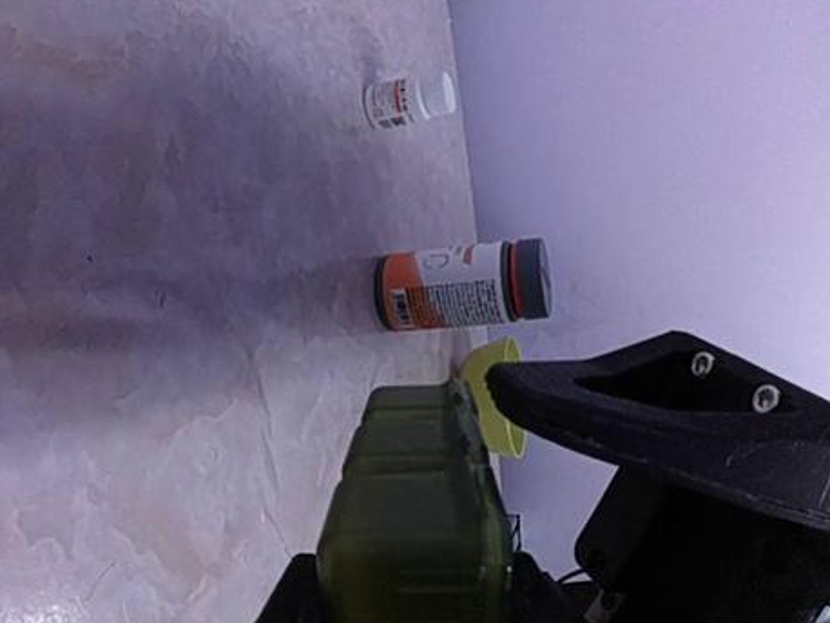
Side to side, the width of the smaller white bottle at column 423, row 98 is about 3 cm.
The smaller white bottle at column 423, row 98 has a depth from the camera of 43 cm.
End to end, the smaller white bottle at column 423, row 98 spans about 6 cm.
